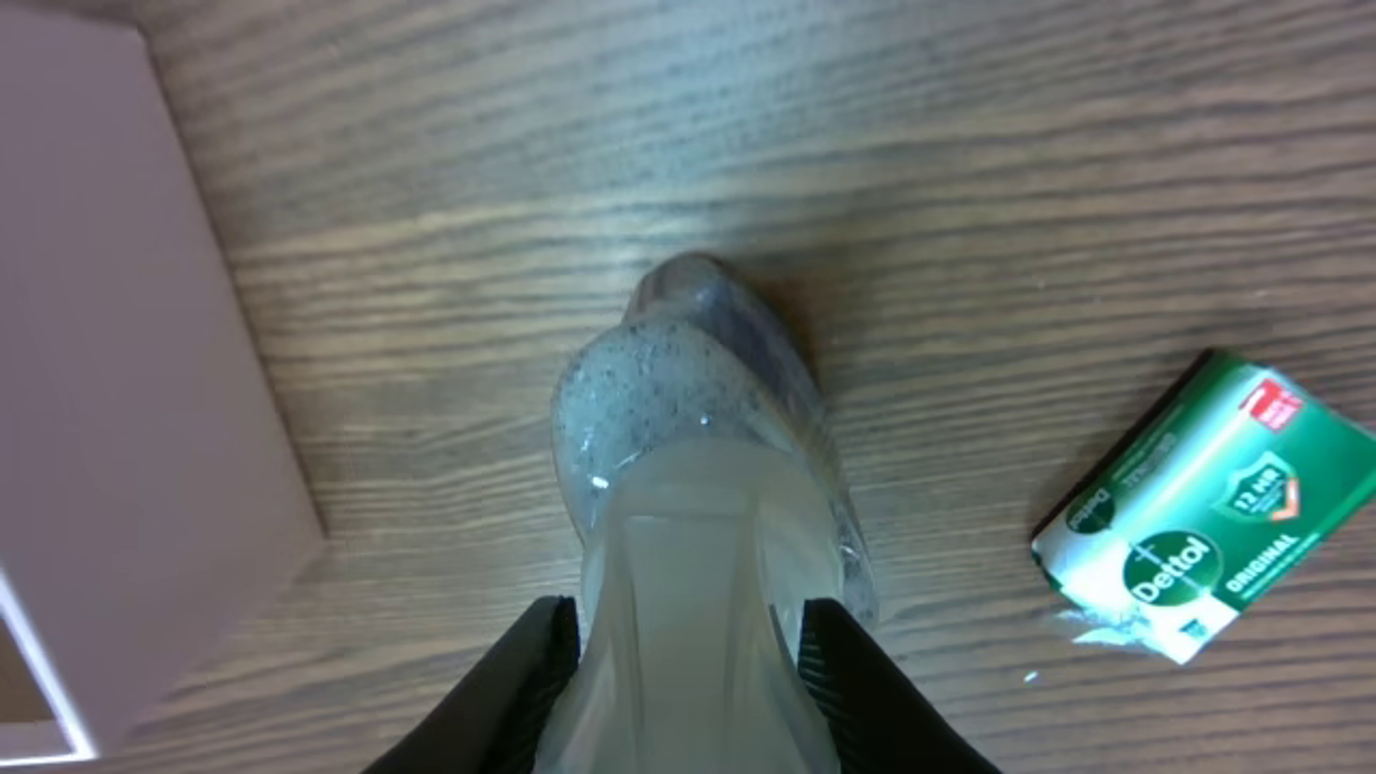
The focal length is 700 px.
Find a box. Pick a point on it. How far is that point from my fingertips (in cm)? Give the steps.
Where the fingertips would meet: pixel (680, 640), depth ≈ 9.5 cm
Box: pixel (1239, 476), depth ≈ 19.9 cm
Forward = object depth − fingertip depth = 19.9 − 9.5 = 10.4 cm
Right of the fingertips ≈ 16.1 cm
Down from the fingertips ≈ -0.8 cm
Straight-line distance = √(forward² + right² + down²) = √(10.4² + 16.1² + (-0.8)²) = 19.2 cm
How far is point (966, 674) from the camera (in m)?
0.263
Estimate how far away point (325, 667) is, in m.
0.293
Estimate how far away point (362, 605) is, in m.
0.281
